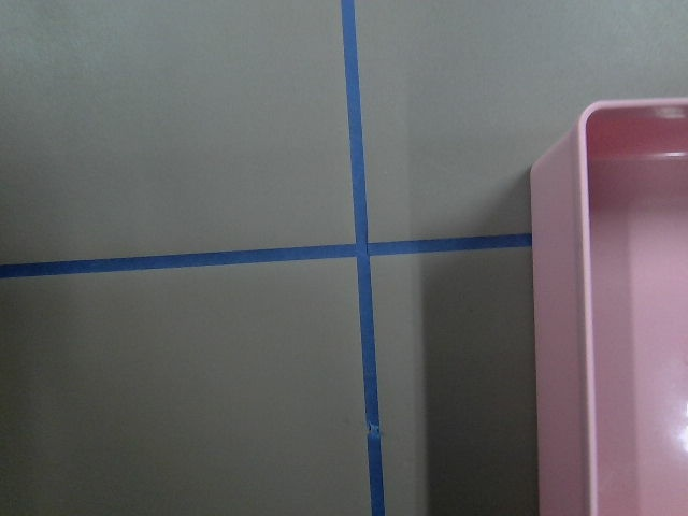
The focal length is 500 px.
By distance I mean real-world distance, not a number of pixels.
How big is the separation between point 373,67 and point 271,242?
157 mm

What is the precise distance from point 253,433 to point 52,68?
325 mm

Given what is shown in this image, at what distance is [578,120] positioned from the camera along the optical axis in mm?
283

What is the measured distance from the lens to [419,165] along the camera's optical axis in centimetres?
38.5

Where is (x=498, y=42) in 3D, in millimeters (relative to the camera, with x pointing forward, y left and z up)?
(388, -119, 170)

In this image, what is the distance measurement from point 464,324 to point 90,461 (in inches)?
11.99

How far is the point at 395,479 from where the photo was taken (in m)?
0.378

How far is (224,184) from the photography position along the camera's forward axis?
0.387 metres

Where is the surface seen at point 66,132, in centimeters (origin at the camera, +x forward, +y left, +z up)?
(38.9, 21.7, 10.0)

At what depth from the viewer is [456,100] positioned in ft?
1.268

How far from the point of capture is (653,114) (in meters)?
0.299

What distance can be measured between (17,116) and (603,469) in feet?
1.722

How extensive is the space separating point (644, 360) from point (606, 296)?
0.056 m

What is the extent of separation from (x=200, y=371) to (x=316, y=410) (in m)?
0.093

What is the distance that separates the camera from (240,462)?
1.246 feet

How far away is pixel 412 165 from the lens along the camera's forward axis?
38.5 cm

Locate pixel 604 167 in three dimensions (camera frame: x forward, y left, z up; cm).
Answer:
(37.9, -19.8, 7.1)

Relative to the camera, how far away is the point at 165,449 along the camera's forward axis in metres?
0.381
